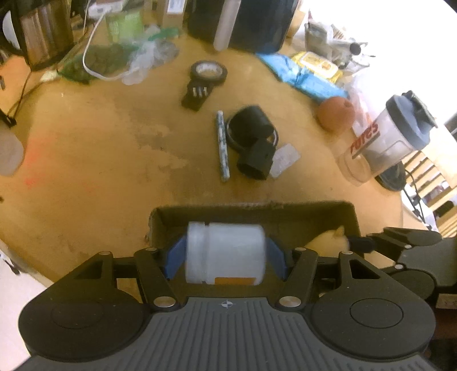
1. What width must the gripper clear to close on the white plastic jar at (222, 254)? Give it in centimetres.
4.9 centimetres
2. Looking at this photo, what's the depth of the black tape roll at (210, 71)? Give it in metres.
0.379 metres
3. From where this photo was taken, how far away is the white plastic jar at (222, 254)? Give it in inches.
5.0 inches
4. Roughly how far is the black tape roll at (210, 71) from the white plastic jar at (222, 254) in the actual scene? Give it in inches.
14.9 inches
